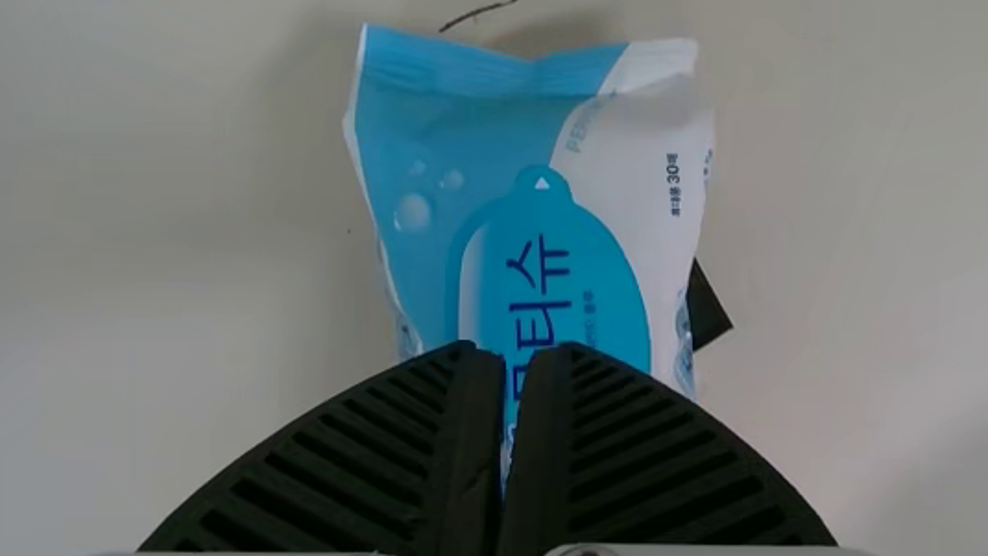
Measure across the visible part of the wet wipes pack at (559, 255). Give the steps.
Actual size ~ 6.9 cm
Endpoints: (379, 247), (691, 262)
Size in pixels = sqrt((691 - 379)**2 + (262 - 247)**2) = 312 px
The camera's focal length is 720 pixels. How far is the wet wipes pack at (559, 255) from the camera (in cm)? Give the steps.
Distance from the camera = focal length * actual size / size in pixels = 720 * 6.9 / 312 = 15.9 cm
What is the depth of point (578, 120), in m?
0.160
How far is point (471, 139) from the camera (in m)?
0.154
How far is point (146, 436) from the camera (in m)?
0.199
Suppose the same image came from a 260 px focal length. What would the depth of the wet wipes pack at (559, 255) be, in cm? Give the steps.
Distance from the camera = focal length * actual size / size in pixels = 260 * 6.9 / 312 = 5.8 cm
